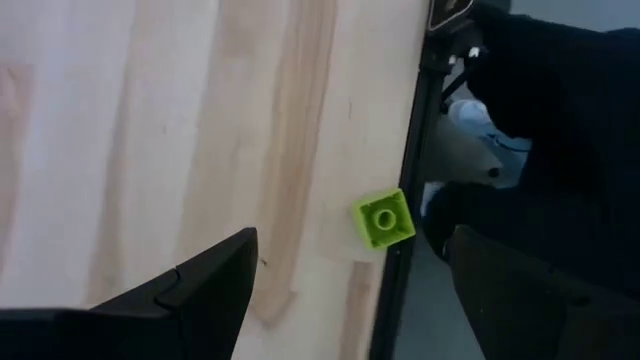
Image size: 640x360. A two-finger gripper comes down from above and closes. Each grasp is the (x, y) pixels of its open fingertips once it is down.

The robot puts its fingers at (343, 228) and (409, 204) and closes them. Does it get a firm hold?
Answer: Yes

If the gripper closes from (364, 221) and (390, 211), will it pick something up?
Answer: No

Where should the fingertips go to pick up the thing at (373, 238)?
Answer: [[340, 230], [412, 201]]

